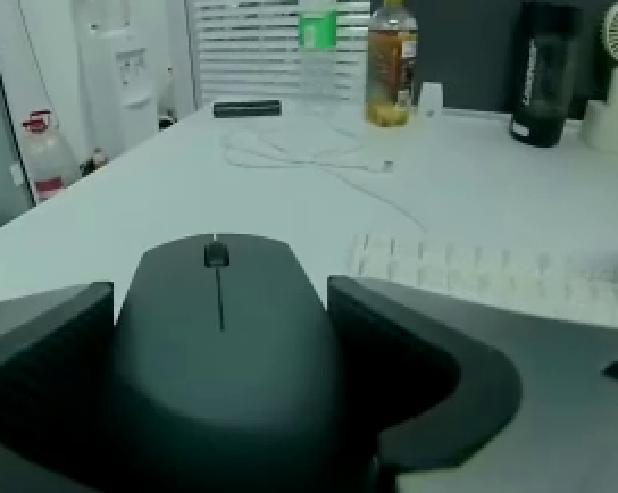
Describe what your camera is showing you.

A dark computer mouse sits between two black gripper fingers above a white desk, with a white keyboard, a thin white cable, several bottles and part of a small fan farther back.

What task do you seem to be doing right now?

I seem to be gripping or about to grip a dark computer mouse on a white desk.

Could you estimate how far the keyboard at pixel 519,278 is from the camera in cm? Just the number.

26.0

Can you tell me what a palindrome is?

A palindrome is a word or phrase that reads the same forwards and backwards, such as 'level'.

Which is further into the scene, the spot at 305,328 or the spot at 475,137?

spot at 475,137

